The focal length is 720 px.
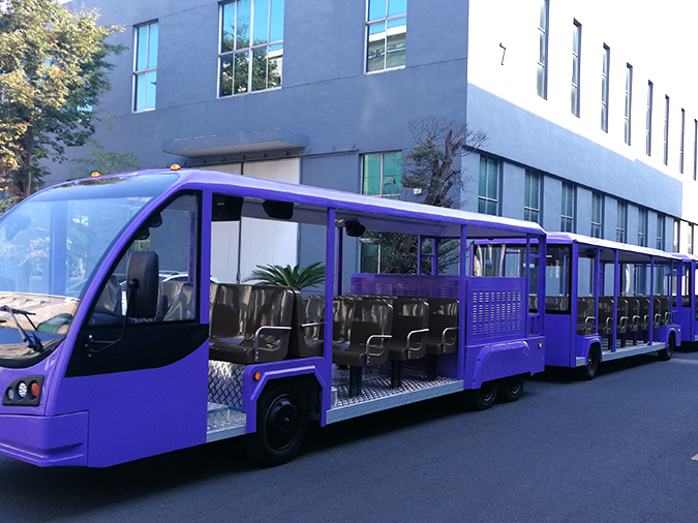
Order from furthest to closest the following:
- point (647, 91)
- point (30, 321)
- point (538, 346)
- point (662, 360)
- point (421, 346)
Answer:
point (647, 91) → point (662, 360) → point (538, 346) → point (421, 346) → point (30, 321)

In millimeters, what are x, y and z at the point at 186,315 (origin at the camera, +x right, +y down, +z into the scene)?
(-1212, 406, 5396)

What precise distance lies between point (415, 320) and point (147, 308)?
12.9 ft

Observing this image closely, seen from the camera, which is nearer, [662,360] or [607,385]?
[607,385]

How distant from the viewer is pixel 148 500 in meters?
5.16

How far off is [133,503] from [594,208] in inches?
927

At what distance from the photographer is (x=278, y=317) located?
6.40 meters

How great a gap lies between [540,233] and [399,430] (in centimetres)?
378

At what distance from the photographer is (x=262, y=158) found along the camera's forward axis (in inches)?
845

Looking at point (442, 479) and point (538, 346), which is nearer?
point (442, 479)

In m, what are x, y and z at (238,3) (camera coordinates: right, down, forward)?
(-3.40, -7.91, 22.42)

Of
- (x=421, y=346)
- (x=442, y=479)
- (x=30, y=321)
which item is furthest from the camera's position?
(x=421, y=346)

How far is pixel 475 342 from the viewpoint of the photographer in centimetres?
870

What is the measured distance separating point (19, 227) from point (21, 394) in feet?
5.40

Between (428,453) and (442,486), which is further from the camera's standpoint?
(428,453)

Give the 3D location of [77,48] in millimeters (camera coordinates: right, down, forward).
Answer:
(-8125, -6375, 21813)

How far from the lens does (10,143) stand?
69.2ft

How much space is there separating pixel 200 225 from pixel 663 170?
31.8 metres

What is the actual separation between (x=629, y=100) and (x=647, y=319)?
16.5 meters

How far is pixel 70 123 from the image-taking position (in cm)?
2377

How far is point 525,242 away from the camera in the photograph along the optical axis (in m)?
10.8

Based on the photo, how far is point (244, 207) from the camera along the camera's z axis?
22.2 ft

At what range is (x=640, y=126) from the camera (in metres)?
30.1
